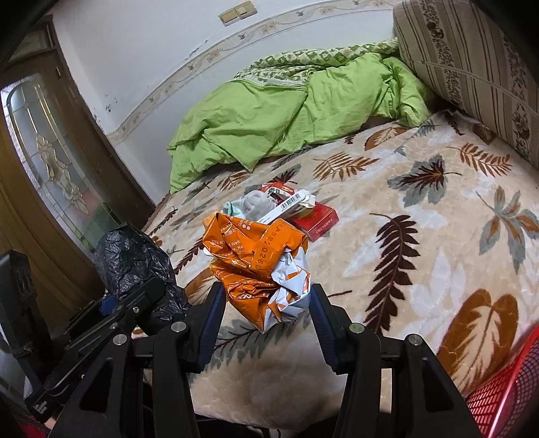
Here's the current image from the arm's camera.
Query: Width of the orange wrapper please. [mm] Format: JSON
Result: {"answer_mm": 64}
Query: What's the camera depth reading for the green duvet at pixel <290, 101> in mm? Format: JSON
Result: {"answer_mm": 570}
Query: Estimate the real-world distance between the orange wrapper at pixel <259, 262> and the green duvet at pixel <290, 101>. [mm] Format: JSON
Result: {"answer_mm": 634}
